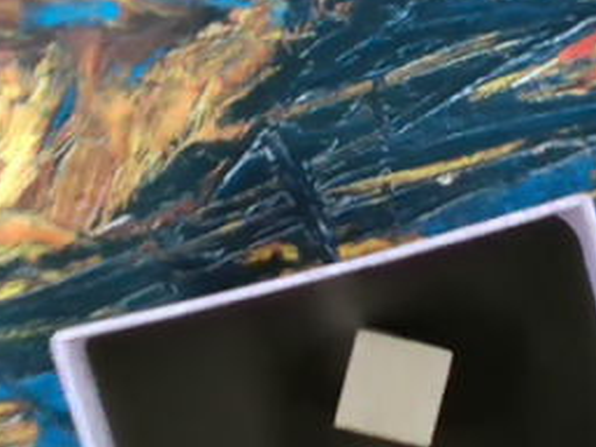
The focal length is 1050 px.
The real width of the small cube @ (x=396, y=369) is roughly 1 inch.
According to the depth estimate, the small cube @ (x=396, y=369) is 13 inches from the camera.
